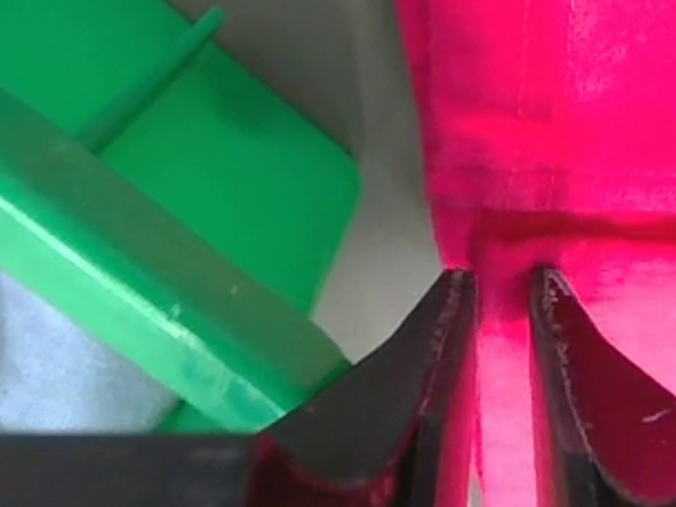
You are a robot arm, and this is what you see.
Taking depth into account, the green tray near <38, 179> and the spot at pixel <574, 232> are 8.8 centimetres apart.
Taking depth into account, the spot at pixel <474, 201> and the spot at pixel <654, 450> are 7.9 centimetres apart.
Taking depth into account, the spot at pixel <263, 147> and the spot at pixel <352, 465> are 7.1 centimetres apart.
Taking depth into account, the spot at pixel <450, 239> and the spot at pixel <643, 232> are 3.4 centimetres apart.
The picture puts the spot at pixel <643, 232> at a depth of 14.3 centimetres.
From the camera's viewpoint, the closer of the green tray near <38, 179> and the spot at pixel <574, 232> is the green tray near <38, 179>.
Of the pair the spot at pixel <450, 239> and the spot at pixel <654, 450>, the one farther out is the spot at pixel <450, 239>.
